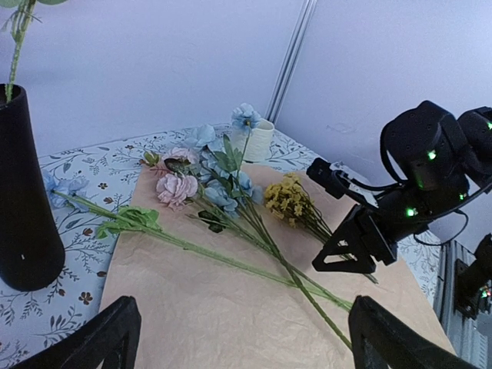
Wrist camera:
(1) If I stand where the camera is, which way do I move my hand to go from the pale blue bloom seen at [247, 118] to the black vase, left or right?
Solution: left
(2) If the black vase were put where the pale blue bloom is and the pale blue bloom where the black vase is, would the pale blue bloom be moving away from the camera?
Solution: no
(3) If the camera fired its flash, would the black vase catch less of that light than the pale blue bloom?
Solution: no
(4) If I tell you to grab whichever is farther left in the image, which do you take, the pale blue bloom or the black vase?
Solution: the black vase
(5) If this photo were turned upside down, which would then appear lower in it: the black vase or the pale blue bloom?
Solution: the pale blue bloom
